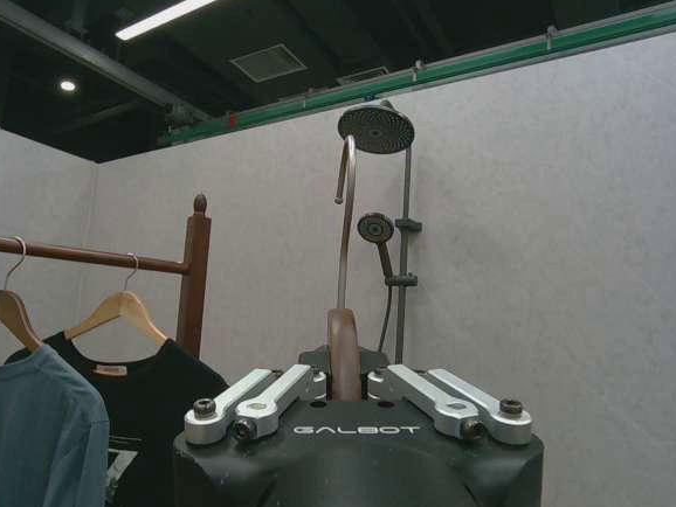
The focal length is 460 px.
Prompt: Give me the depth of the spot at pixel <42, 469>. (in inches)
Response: roughly 24 in

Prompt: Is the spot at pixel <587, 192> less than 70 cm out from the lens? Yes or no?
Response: no

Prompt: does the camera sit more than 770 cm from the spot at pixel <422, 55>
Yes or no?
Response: no

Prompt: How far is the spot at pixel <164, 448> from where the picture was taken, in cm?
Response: roughly 73 cm

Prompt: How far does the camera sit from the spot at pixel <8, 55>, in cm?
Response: roughly 429 cm

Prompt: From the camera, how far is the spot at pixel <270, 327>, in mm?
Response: roughly 1878 mm

